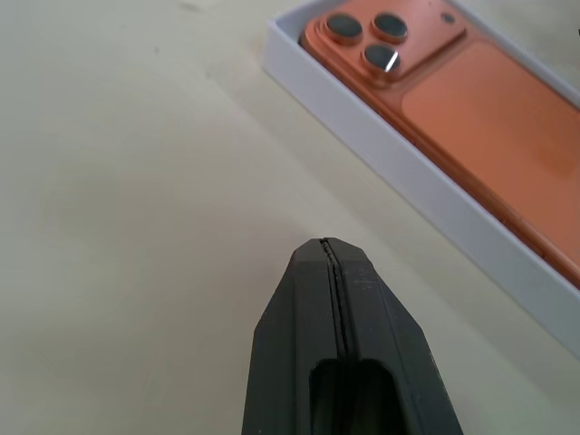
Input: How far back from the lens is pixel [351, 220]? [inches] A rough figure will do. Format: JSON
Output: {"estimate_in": 5}
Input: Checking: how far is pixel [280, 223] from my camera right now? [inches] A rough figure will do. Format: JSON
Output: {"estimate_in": 4}
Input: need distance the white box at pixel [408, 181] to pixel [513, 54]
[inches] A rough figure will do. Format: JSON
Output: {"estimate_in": 3}
